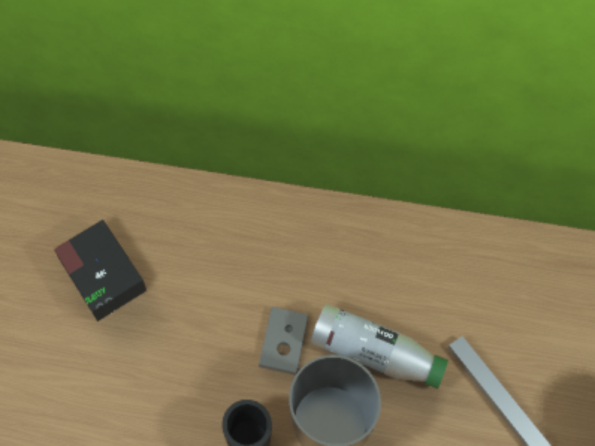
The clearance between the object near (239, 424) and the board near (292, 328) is 2.0 inches.
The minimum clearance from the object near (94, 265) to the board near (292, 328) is 5.2 inches.
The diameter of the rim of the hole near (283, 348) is 0.5 inches.
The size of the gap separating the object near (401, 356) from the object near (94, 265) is 7.1 inches.
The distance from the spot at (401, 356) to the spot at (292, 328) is 4.6 inches.
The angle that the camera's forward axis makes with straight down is 25 degrees.
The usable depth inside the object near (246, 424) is 2.2 inches.
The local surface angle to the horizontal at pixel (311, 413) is 0 degrees.
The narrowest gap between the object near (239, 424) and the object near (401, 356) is 3.4 inches.
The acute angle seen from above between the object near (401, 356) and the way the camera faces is 70 degrees.
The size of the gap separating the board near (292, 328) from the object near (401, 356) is 0.4 inches.
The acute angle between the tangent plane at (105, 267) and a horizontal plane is 0 degrees.
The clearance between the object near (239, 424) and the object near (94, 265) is 6.5 inches.
